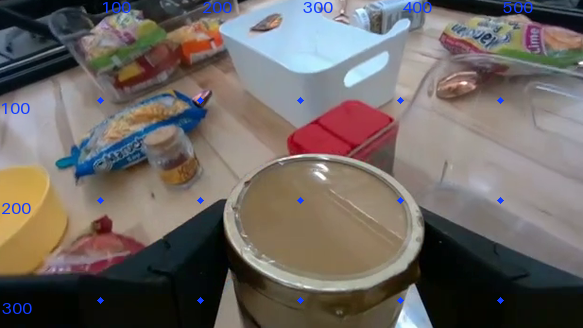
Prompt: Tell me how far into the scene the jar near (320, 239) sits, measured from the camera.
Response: 8.6 cm.

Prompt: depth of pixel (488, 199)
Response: Close to 24.3 cm.

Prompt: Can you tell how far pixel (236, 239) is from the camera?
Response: About 8.2 cm from the camera.

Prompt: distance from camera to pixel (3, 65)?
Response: Estimated at 56.5 cm.

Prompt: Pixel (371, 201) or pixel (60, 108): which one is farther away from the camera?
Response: Pixel (60, 108).

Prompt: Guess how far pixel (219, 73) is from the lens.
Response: Its depth is about 46.9 cm.

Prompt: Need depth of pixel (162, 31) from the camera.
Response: Around 43.4 cm.

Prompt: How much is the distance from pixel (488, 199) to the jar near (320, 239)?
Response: ~21.6 cm

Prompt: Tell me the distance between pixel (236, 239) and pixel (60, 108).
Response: Roughly 54.0 cm.

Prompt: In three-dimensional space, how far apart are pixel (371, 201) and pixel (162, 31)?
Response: ~44.4 cm

